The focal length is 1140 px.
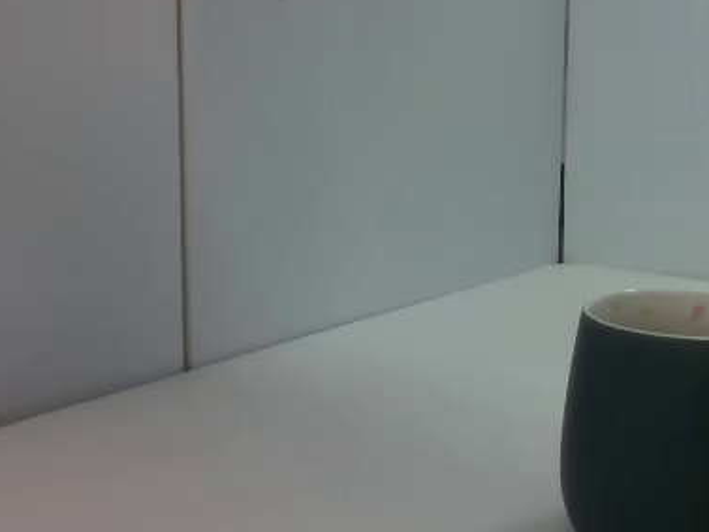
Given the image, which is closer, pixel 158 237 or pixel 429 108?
pixel 158 237

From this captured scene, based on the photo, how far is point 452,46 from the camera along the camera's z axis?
788mm

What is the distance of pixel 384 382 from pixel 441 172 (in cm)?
22.0

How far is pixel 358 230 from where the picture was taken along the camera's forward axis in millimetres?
743

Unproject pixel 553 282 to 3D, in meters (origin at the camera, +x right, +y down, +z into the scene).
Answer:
(0.153, 0.013, 0.872)

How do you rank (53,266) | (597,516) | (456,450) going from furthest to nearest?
(53,266) > (456,450) > (597,516)

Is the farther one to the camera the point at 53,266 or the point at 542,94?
the point at 542,94

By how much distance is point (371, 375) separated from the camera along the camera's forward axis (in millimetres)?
639

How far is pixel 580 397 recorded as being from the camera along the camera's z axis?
1.344ft

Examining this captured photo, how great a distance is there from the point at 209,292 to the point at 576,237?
385 mm

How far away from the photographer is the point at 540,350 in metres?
0.686

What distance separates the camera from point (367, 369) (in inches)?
25.65

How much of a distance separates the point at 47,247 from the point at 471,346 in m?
0.257

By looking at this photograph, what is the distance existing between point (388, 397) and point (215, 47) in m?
0.214

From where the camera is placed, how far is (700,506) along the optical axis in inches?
14.79

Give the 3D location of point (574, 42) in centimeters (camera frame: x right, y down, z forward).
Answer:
(17.6, -17.9, 90.0)

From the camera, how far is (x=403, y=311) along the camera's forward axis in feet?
2.585

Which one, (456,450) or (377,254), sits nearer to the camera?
(456,450)

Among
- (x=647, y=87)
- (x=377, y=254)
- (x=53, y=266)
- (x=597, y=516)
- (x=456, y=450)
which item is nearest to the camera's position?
(x=597, y=516)

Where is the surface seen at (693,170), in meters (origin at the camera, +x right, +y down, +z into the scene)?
(0.257, -0.073, 0.856)

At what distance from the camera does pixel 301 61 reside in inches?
26.91

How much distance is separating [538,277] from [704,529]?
527 millimetres

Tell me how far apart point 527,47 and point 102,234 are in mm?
398
